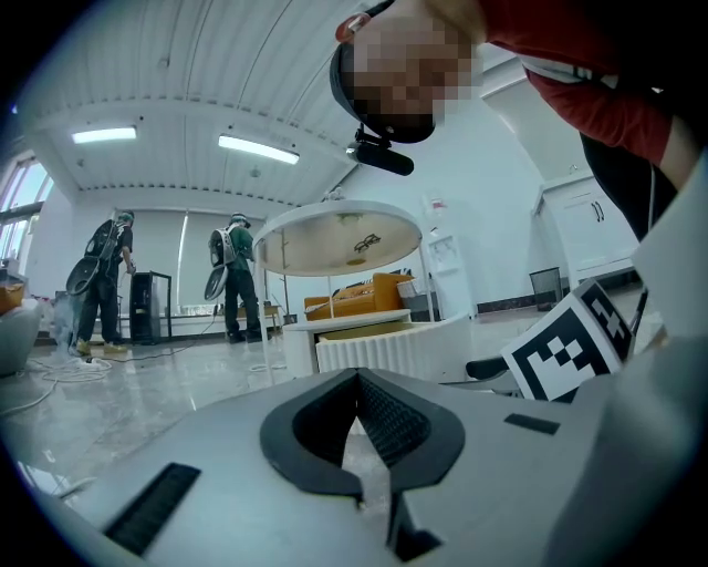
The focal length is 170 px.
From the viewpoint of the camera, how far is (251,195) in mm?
2998

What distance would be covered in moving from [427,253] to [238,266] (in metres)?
2.010

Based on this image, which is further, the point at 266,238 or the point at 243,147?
the point at 243,147

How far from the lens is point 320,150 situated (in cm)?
213.7

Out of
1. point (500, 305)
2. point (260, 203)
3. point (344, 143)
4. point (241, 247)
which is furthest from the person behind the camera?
point (260, 203)

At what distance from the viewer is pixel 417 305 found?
1358 mm

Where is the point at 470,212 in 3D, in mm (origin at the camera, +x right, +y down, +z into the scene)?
(1199, -746, 1430)

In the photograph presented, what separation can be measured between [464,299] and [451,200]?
1.085m

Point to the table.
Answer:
(364, 331)

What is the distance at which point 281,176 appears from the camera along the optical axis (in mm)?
2733

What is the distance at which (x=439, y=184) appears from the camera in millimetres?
1644

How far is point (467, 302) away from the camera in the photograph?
1.296 metres

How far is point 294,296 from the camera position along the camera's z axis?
3479 millimetres

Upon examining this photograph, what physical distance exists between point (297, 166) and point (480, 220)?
9.901ft

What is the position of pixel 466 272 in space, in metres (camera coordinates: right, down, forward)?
(0.994, -0.101, 1.313)

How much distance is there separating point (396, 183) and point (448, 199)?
83.2cm

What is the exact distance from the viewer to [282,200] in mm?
3454

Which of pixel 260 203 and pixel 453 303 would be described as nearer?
pixel 453 303
